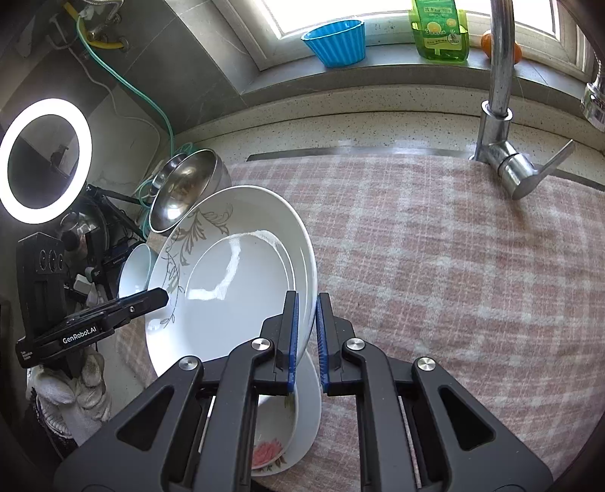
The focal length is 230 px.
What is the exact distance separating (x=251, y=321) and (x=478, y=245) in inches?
8.26

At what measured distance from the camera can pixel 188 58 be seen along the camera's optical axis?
328 millimetres

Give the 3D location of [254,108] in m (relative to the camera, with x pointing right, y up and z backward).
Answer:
(-0.104, 0.279, -0.434)

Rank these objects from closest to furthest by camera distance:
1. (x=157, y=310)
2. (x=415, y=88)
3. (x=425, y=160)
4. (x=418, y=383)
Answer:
(x=418, y=383), (x=157, y=310), (x=425, y=160), (x=415, y=88)

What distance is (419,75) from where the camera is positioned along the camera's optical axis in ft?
0.86

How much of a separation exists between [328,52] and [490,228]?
34.3 cm

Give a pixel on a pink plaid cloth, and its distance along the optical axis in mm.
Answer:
(453, 265), 180 mm

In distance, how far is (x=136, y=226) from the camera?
1.516 feet

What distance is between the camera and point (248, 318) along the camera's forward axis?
15.7 cm

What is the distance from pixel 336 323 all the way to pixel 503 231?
201mm

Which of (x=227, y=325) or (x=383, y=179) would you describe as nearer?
(x=227, y=325)

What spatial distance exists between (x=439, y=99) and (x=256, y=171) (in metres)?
0.32

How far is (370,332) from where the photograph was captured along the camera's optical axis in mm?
189

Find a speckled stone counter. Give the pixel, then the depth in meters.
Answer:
(340, 128), 0.365 meters

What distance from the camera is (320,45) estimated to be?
27.5 centimetres

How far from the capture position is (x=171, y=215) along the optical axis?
0.32 metres

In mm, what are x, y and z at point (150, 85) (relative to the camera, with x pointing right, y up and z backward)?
(-395, 398, -404)

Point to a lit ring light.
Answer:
[45, 159]

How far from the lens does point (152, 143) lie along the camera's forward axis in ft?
1.86

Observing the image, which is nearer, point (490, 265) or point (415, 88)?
point (490, 265)
